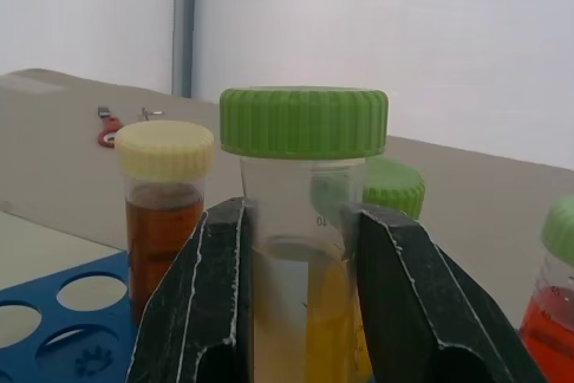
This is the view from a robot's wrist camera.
The green cap located at (282,122): how wide? Tell me briefly.
About 1.2 centimeters across.
How long is it, the green cap located at (282,122)? Tell me briefly.
around 3.0 centimeters
